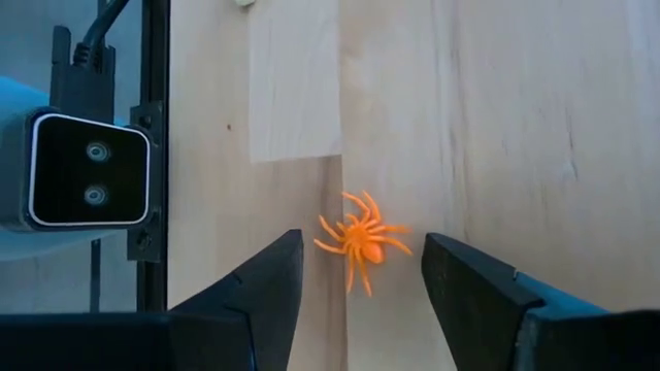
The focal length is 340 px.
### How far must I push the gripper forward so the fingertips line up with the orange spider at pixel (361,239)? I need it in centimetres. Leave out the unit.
1.0

